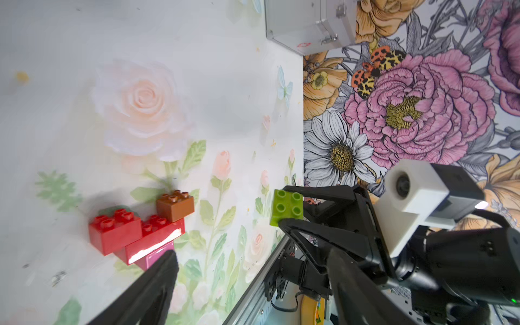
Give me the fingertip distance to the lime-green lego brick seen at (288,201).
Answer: approximately 10.9 centimeters
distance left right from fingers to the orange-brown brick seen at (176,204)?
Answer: 9.0 centimeters to the left
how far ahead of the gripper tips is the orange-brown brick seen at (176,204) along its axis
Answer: approximately 10.2 centimeters
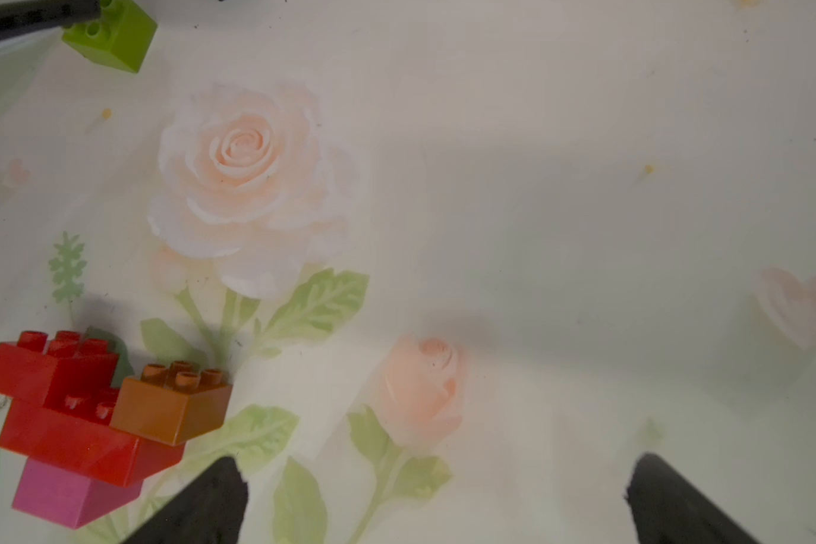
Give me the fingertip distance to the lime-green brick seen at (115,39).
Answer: approximately 26.4 centimeters
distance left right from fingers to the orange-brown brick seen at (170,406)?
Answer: 11.2 centimeters to the left
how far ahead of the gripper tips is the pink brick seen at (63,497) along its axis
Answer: approximately 4.1 centimeters
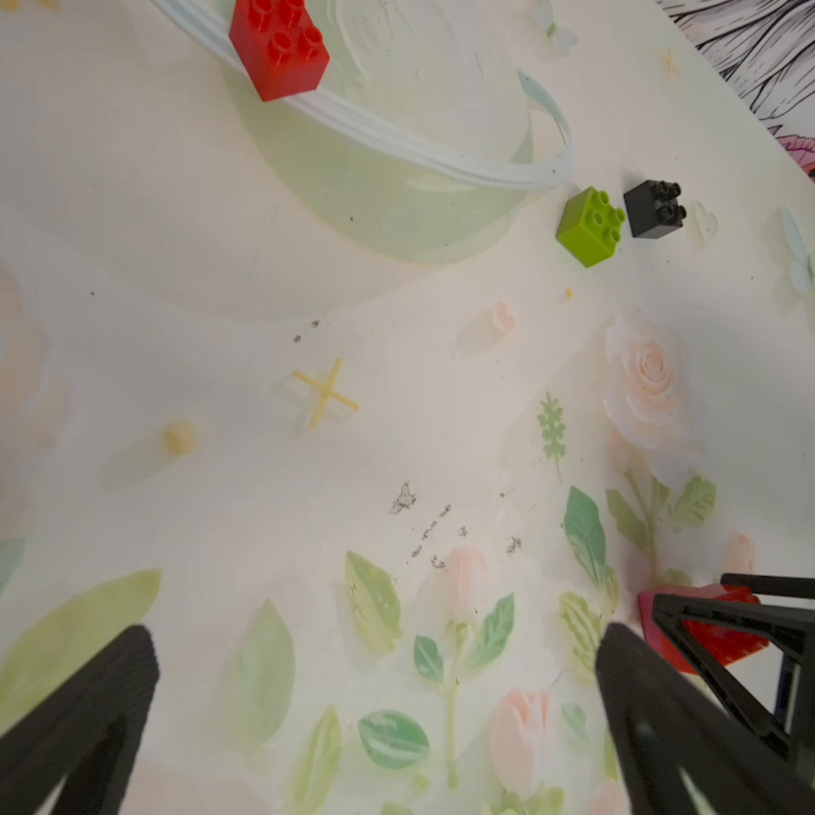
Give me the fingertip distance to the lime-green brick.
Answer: approximately 27.2 centimeters
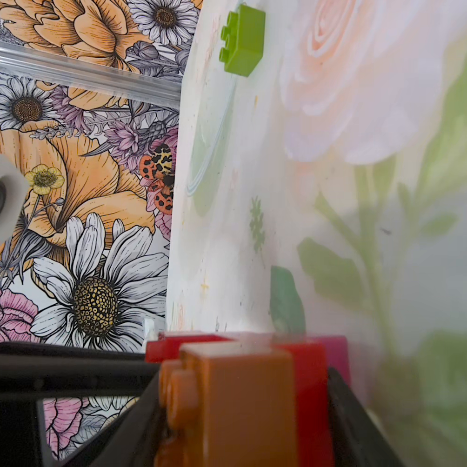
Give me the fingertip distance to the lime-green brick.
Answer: approximately 19.2 centimeters
